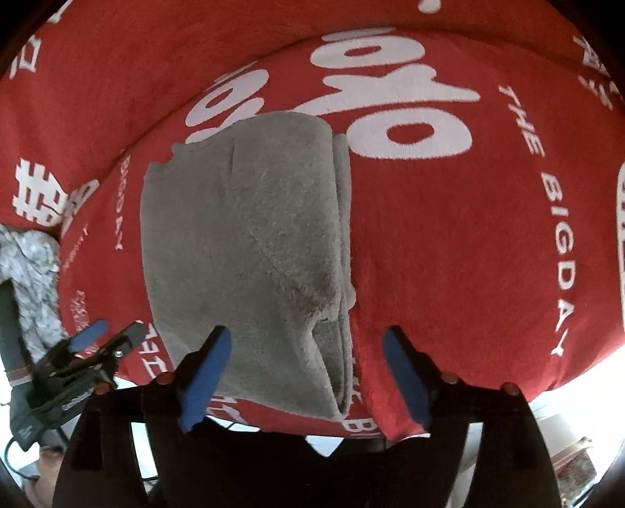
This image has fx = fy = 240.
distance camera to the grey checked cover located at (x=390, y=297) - Not found.
